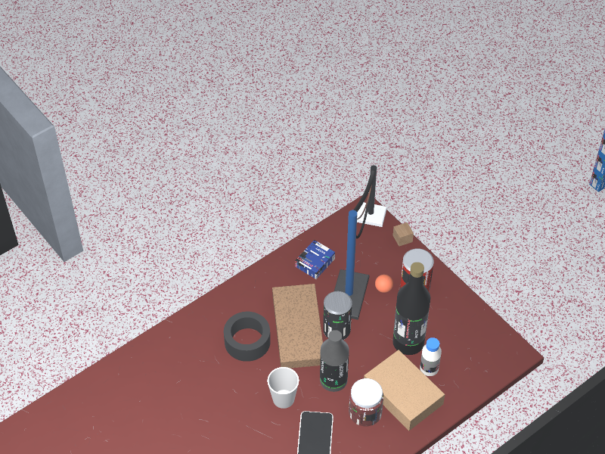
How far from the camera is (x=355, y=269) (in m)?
3.137

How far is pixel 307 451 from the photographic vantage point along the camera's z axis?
9.251ft

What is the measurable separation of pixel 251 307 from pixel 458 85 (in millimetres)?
1620

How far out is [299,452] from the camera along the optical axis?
110.93 inches

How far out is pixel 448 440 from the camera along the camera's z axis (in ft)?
11.590

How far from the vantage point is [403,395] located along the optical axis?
9.394 feet

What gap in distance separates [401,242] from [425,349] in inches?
14.65

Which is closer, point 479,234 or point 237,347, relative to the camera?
point 237,347

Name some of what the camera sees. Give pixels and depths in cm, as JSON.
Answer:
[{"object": "block", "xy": [403, 234], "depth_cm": 315.7}, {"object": "bottle", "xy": [411, 313], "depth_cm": 284.6}]

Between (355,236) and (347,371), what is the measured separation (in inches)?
12.20

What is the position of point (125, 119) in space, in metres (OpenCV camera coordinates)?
(-0.601, -0.364, 4.280)

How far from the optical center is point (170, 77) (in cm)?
440.3

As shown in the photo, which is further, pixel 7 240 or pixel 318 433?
pixel 7 240

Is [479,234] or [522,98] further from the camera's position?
[522,98]

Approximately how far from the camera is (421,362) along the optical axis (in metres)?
2.929

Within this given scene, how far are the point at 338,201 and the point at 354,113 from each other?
389 mm

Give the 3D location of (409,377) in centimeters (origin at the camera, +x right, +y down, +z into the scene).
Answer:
(24.6, 34.5, 289.2)

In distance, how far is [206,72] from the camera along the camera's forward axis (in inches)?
173.94
